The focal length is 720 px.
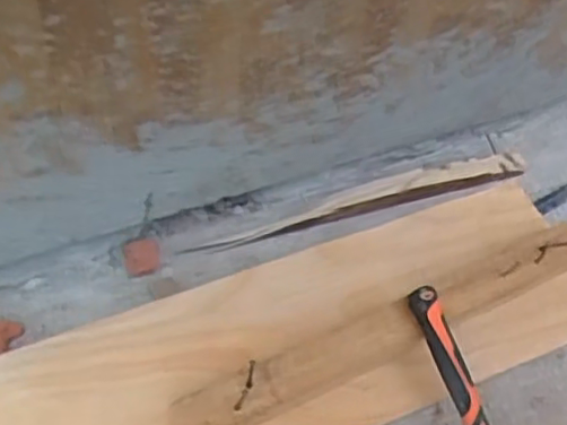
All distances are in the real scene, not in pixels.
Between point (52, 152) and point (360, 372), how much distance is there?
442mm

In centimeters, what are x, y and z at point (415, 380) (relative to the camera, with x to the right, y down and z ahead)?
(16.3, 20.9, 89.1)

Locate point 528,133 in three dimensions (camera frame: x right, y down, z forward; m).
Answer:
(0.406, -0.130, 1.215)

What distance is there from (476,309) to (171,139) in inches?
17.42

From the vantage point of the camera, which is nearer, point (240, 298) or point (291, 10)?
point (291, 10)

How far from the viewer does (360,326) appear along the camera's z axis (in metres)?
0.879

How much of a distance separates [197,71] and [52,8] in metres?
0.182

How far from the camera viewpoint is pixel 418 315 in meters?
0.874

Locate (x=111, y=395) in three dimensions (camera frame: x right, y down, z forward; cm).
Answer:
(-20.0, 21.2, 81.8)

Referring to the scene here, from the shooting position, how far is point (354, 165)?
106.0 cm

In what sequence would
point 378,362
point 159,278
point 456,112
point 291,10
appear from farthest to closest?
point 456,112 > point 159,278 > point 378,362 > point 291,10

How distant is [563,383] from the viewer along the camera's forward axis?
36.60 inches

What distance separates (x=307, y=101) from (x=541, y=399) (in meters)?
0.477

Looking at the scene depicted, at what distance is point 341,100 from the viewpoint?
923mm

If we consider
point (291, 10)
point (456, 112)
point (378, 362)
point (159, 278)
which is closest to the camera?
point (291, 10)

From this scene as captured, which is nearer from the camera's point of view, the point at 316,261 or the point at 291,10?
the point at 291,10

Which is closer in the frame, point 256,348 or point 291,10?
point 291,10

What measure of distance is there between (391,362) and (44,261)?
0.462 meters

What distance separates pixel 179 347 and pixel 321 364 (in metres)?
0.173

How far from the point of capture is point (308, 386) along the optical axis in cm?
82.0

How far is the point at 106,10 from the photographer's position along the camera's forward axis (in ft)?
2.163

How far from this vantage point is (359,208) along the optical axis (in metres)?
1.057

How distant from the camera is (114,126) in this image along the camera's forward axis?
2.537 ft
